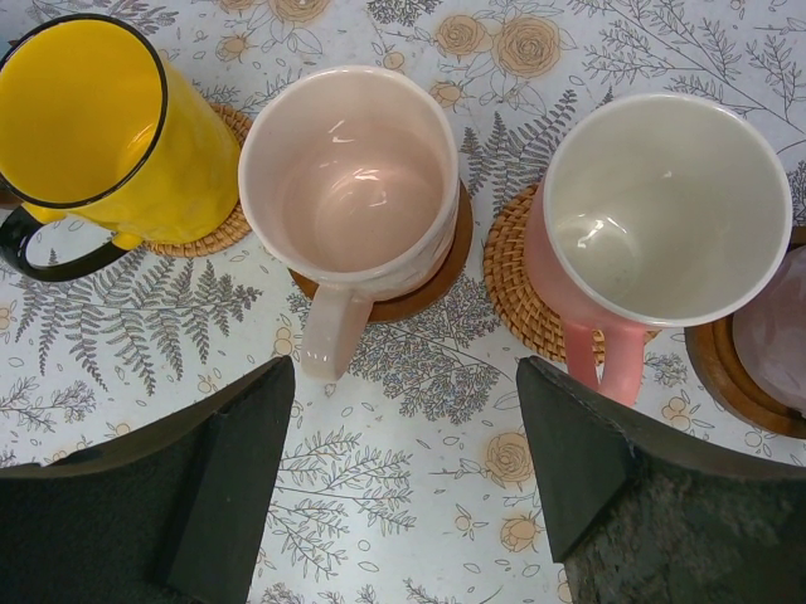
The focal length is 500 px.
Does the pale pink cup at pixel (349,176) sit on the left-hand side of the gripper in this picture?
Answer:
Yes.
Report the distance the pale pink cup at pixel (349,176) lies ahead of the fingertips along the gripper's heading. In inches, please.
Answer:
5.8 inches.
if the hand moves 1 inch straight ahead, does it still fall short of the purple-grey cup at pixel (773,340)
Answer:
Yes.
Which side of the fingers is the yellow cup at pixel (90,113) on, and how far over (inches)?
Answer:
Close to 6.5 inches left.
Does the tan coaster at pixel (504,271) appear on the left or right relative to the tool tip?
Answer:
I'd say right.
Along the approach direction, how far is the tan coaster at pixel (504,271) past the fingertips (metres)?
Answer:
About 0.108 metres.
